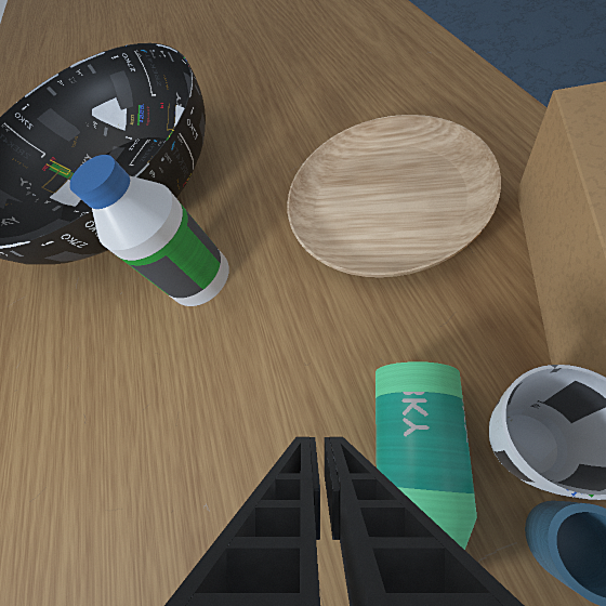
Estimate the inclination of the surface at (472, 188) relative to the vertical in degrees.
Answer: 70
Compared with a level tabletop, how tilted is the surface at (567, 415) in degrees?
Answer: 81
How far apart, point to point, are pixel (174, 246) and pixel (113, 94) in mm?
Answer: 305
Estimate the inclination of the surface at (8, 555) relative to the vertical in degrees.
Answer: 90
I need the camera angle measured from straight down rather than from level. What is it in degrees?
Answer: 31
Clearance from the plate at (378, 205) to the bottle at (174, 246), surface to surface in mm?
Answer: 63
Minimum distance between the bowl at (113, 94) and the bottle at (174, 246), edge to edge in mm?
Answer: 14
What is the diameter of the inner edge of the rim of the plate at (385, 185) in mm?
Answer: 154
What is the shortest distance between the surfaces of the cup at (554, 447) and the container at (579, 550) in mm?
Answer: 4
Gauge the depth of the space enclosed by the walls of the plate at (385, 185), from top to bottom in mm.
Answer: 15
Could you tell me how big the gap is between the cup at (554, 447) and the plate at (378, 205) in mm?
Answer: 91
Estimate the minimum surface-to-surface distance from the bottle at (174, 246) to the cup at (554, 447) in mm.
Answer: 206
